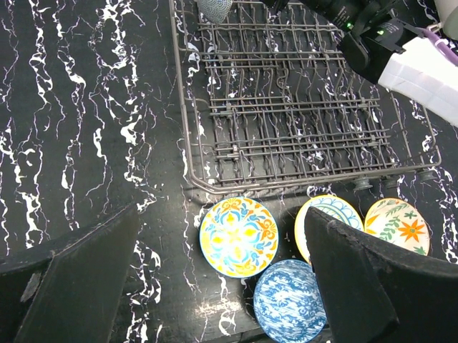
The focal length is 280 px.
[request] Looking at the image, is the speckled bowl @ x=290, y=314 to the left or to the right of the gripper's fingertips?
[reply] Right.
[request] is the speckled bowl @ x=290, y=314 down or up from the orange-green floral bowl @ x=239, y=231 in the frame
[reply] Down.
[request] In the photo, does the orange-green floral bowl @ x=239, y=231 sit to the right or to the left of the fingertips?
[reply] Right.
